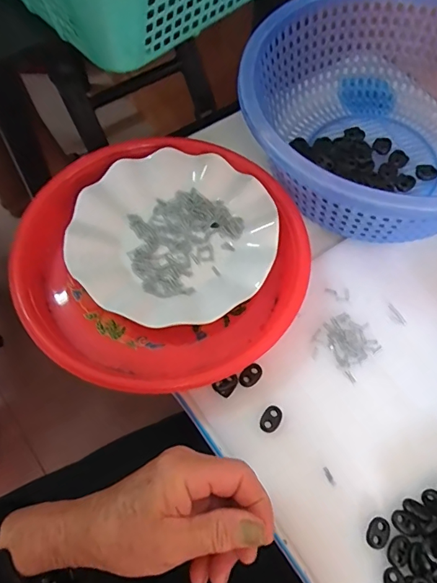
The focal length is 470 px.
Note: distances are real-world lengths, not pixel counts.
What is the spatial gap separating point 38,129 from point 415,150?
0.838 metres

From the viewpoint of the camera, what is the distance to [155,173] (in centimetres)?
46.2

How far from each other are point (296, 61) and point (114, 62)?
204 millimetres

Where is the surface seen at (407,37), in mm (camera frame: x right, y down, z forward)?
(197, -264, 502)

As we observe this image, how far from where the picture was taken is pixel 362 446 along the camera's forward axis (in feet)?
1.205

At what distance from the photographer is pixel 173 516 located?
27.7 centimetres

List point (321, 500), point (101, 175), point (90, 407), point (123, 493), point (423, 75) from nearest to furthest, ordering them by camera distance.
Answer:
point (123, 493) < point (321, 500) < point (101, 175) < point (423, 75) < point (90, 407)

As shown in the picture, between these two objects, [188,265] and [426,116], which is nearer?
[188,265]

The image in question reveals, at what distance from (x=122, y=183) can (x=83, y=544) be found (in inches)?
12.37

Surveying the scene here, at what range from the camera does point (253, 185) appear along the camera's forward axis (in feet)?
1.469

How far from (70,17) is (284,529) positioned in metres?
0.427

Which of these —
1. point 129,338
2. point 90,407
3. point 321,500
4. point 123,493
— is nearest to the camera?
point 123,493

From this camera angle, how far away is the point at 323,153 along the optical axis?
1.634 ft

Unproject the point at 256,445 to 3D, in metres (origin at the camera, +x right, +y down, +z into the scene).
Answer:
(0.030, 0.122, 0.364)

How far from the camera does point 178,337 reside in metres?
0.398

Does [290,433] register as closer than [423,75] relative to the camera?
Yes

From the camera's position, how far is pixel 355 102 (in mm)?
544

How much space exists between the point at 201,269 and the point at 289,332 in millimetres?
98

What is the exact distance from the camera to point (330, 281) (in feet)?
1.403

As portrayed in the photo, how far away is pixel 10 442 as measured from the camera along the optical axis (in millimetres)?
942

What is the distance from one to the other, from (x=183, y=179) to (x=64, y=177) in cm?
11.4

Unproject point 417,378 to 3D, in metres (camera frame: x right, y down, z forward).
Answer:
(0.170, 0.075, 0.396)

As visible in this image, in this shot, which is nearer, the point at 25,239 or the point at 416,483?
the point at 416,483
